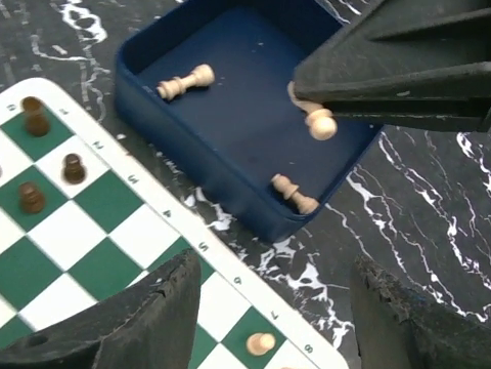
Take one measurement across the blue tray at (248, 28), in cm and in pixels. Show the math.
Real size ≈ 19.8 cm
Edges: (168, 14), (348, 173)
Apparent size = √((348 − 168)² + (173 − 14)²) = 240 px
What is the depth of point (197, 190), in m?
0.352
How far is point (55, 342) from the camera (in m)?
0.073
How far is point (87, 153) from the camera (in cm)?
33.0
